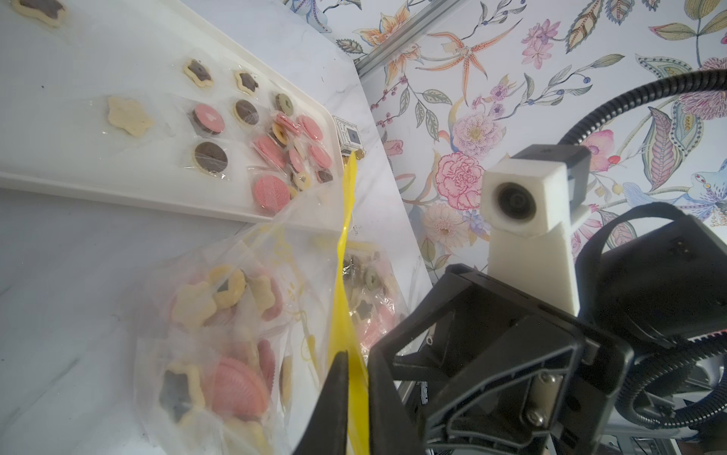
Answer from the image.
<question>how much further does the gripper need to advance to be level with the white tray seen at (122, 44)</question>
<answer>21cm</answer>
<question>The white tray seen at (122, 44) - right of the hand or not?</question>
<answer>No</answer>
